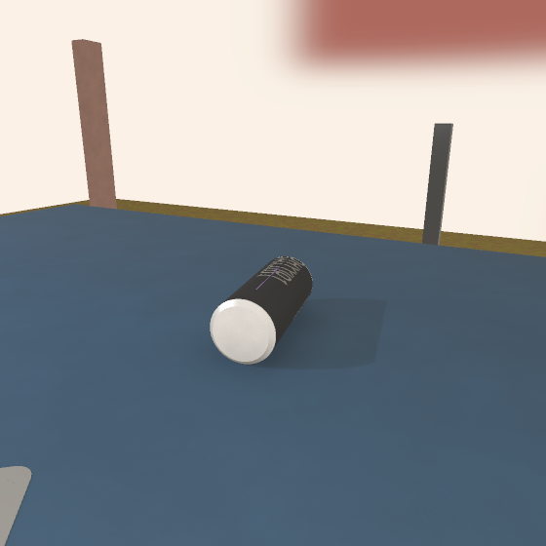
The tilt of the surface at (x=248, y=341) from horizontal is 90°.
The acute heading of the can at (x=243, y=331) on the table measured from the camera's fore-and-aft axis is 17°.
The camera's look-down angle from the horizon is 17°.
